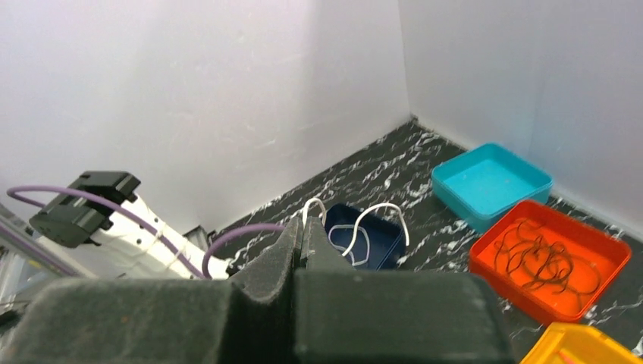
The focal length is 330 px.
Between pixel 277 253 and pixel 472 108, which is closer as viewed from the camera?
pixel 277 253

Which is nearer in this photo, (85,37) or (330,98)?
(85,37)

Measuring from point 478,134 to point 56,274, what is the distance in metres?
1.082

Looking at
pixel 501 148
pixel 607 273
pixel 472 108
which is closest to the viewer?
pixel 607 273

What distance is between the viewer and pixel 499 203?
73.0 cm

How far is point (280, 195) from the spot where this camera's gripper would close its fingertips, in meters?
0.806

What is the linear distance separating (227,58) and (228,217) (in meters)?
0.426

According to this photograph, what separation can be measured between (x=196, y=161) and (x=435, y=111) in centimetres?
67.7

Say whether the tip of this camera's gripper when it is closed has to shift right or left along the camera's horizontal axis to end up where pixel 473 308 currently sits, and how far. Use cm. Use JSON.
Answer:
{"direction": "right", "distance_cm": 2.3}

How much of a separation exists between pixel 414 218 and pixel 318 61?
458mm

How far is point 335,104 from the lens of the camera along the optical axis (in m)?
0.928

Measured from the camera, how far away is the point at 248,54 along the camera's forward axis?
2.454 feet

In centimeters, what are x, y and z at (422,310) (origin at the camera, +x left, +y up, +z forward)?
(-1.0, -1.2, 3.2)

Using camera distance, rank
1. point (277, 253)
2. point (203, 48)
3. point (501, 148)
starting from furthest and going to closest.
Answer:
point (501, 148) → point (203, 48) → point (277, 253)

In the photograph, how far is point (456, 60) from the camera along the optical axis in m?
0.801

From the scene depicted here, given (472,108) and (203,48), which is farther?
(472,108)

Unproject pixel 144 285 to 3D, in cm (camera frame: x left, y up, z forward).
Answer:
(1.8, -1.0, 3.3)

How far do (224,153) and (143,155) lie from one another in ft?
0.610

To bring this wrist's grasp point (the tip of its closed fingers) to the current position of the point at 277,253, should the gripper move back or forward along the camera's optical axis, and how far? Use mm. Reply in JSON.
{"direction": "back", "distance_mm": 51}

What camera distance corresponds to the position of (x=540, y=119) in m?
0.688

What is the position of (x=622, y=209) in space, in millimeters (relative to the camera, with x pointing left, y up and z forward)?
(-578, -47, 624)

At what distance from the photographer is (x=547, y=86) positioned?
2.107 ft

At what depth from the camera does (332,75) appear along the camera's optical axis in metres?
0.876

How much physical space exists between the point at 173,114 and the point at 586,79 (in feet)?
2.686

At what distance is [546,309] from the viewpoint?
0.503 metres

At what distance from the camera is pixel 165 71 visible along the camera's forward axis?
685mm

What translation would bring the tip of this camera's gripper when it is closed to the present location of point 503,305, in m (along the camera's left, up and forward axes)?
(-0.327, -0.193, 0.423)
